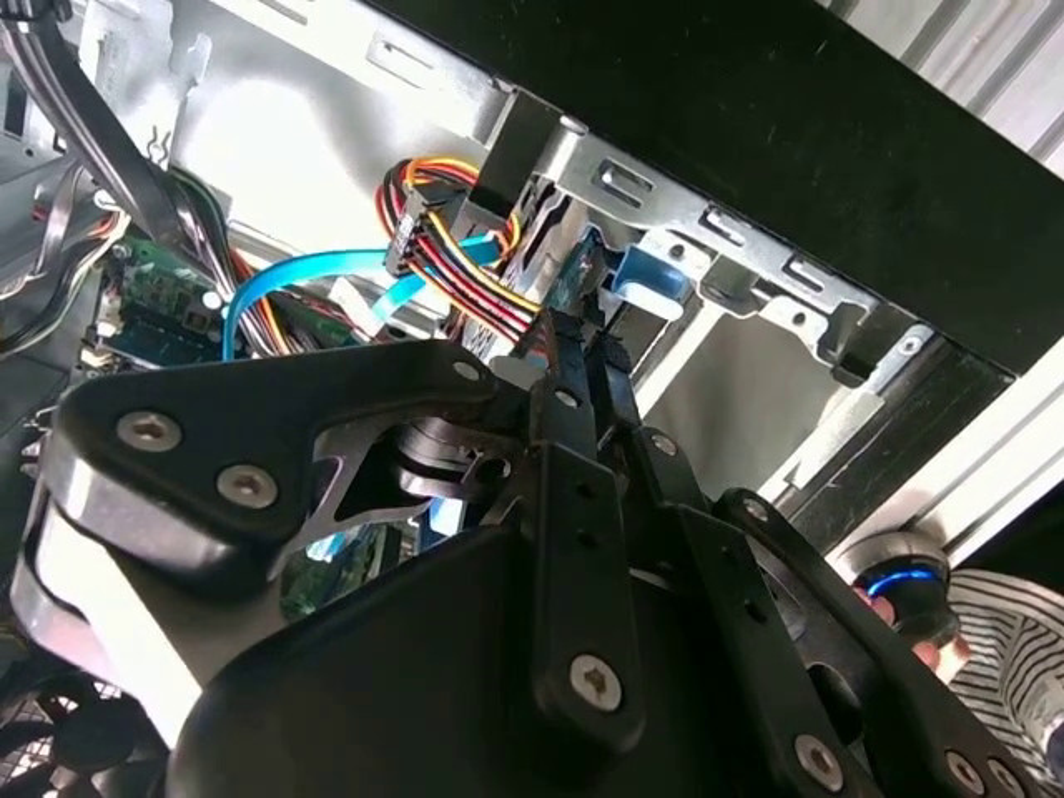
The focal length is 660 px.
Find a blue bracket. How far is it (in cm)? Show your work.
Location: (640, 276)
Edge pixels: (617, 267), (684, 300)
Span in pixels = √((684 − 617)² + (300 − 267)²) = 75 px
Real span ≈ 1.7 cm
Distance = focal length × real span ÷ span in pixels = 660 × 1.7 ÷ 75 = 15.0 cm
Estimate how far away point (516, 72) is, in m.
0.113
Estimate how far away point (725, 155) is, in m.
0.121
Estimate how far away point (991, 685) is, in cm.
68.2
